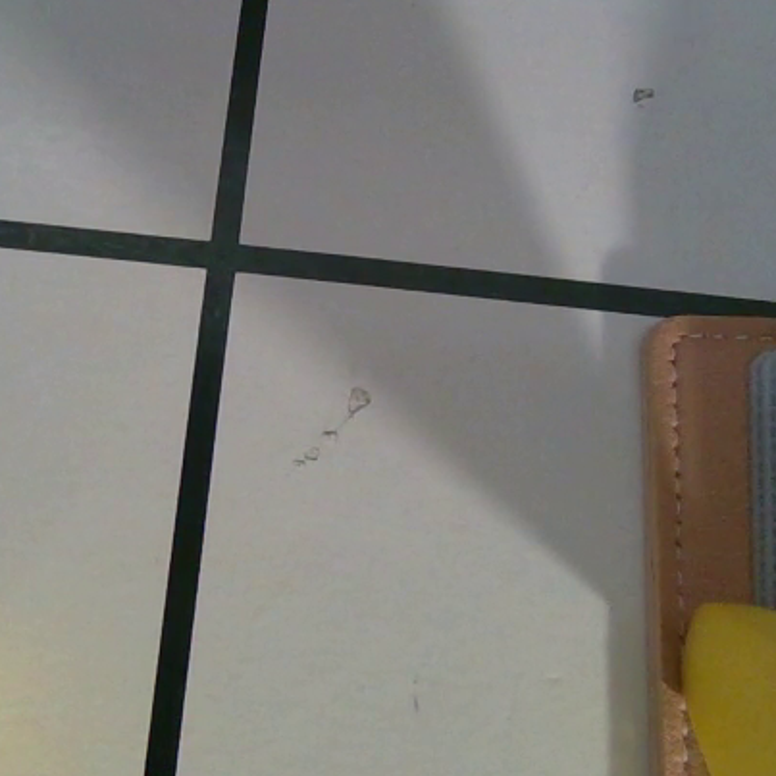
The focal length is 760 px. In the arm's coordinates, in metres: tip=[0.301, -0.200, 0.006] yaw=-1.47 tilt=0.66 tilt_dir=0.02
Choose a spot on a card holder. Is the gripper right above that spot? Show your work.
Card holder: at (703, 476)
Spot straight below the gripper: (304, 638)
Gap right in the picture ≈ 0.050 m
Gap up in the picture ≈ 0.020 m
Picture right, in the arm's axes = (cos(yaw), sin(yaw)) = (cos(-1.47), sin(-1.47)) = (0.101, -0.995)
Picture up, in the arm's axes = (-sin(yaw), cos(yaw)) = (0.995, 0.101)
Move = gap right × picture right + gap up × picture up = 0.050 × (0.101, -0.995) + 0.020 × (0.995, 0.101) = (0.025, -0.048) m
New position = tip + move = (0.301, -0.200) + (0.025, -0.048) = (0.326, -0.248) m
Length of the move = √(0.025² + (-0.048)²) = 0.054 m
Lined up (within 0.02 m)? 0.054 ≥ 0.02, so no
